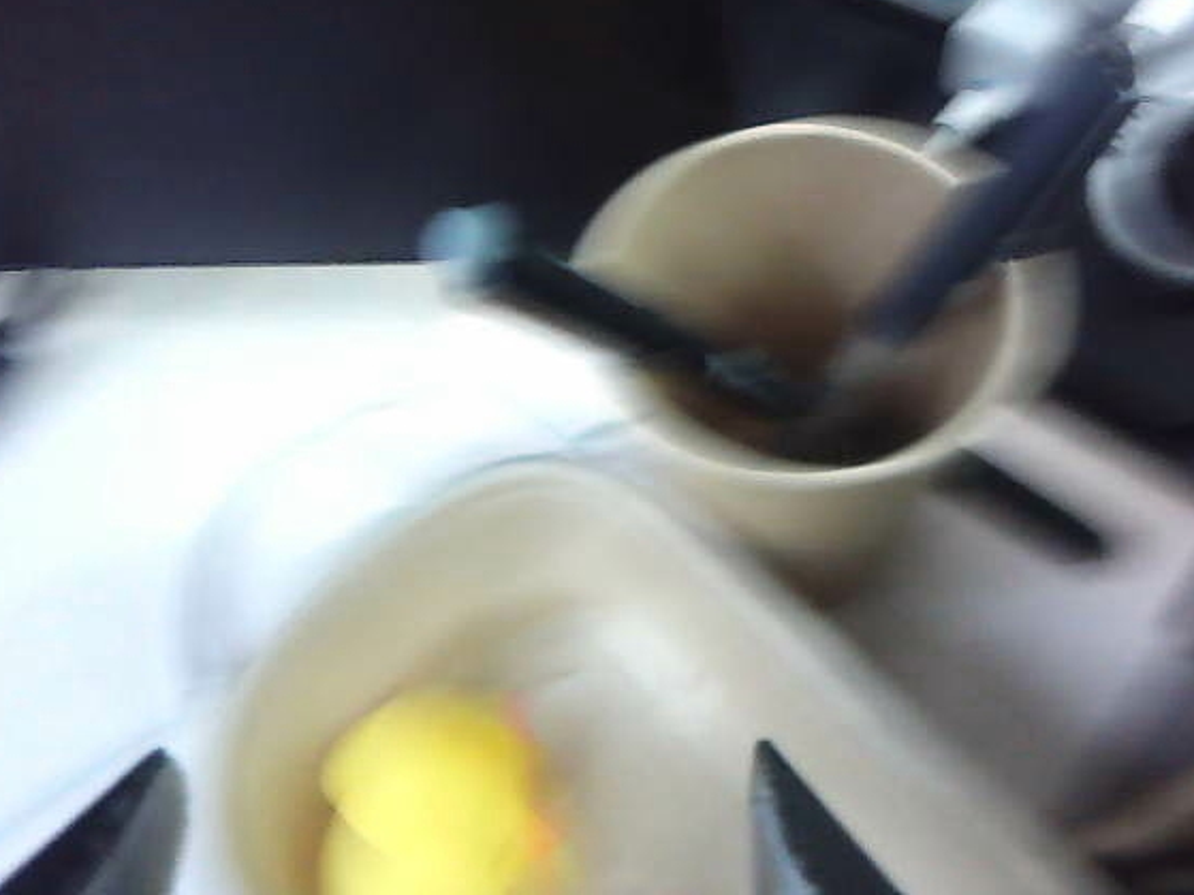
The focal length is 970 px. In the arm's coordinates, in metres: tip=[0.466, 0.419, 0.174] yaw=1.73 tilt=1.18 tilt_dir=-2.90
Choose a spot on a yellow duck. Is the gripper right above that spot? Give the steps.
Yellow duck: pixel (430, 782)
Going straight down, the gripper lands: below the image
Gap right in the image ≈ -0.034 m
Gap up in the image ≈ 0.018 m
Image right, in the arm's axes = (cos(yaw), sin(yaw)) = (cos(1.73), sin(1.73)) = (-0.159, 0.987)
Image up, in the arm's axes = (-sin(yaw), cos(yaw)) = (-0.987, -0.159)
Move = gap right · image right + gap up · image up = -0.034 · (-0.159, 0.987) + 0.018 · (-0.987, -0.159) = (-0.012, -0.036) m
New position = tip + move = (0.466, 0.419) + (-0.012, -0.036) = (0.454, 0.383) m
Distance to move = √((-0.012)² + (-0.036)²) = 0.038 m
Lined up (within 0.02 m)? 0.038 ≥ 0.02, so no
